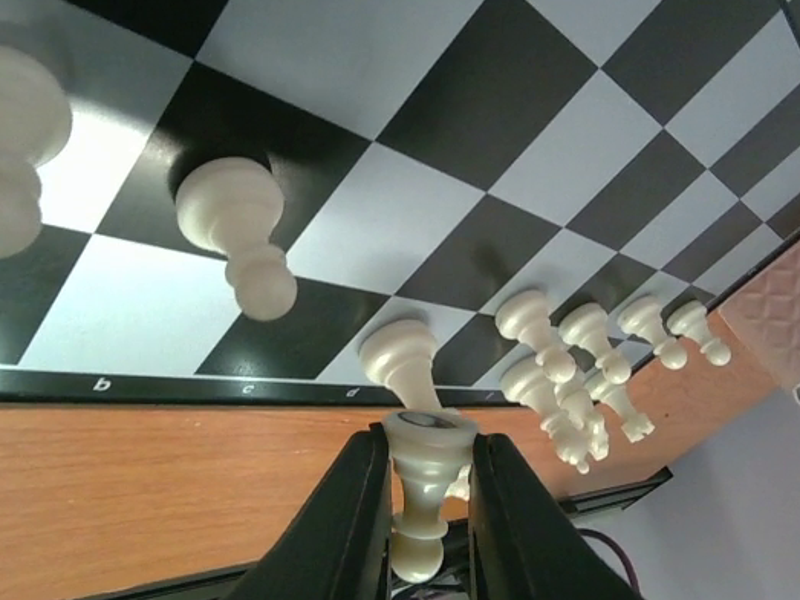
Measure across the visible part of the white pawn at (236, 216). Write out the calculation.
Physical size: about 2.3 cm
Edges: (199, 167), (295, 293)
Size in pixels = sqrt((295 - 199)^2 + (293 - 167)^2) = 158 px
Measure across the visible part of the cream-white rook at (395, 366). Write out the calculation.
Physical size: about 1.6 cm
Edges: (363, 368), (432, 364)
Size in pixels = sqrt((432 - 363)^2 + (368 - 364)^2) = 69 px
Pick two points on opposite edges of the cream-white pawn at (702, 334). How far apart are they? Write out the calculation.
Physical size: about 2.6 cm
Edges: (677, 309), (729, 361)
Size in pixels = sqrt((729 - 677)^2 + (361 - 309)^2) = 74 px
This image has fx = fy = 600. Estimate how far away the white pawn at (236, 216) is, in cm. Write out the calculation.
Depth = focal length * physical size / size in pixels = 600 * 2.3 / 158 = 8.7 cm
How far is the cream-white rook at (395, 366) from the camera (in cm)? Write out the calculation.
Depth = focal length * physical size / size in pixels = 600 * 1.6 / 69 = 13.9 cm
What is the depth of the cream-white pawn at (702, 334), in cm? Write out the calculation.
Depth = focal length * physical size / size in pixels = 600 * 2.6 / 74 = 21.1 cm
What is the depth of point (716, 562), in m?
0.63
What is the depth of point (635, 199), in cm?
15.0
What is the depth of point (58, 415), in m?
0.14
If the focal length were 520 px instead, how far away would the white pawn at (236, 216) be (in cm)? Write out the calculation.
Depth = focal length * physical size / size in pixels = 520 * 2.3 / 158 = 7.6 cm
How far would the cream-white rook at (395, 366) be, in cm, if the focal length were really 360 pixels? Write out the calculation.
Depth = focal length * physical size / size in pixels = 360 * 1.6 / 69 = 8.3 cm
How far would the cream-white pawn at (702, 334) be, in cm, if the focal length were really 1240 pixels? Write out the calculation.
Depth = focal length * physical size / size in pixels = 1240 * 2.6 / 74 = 43.6 cm
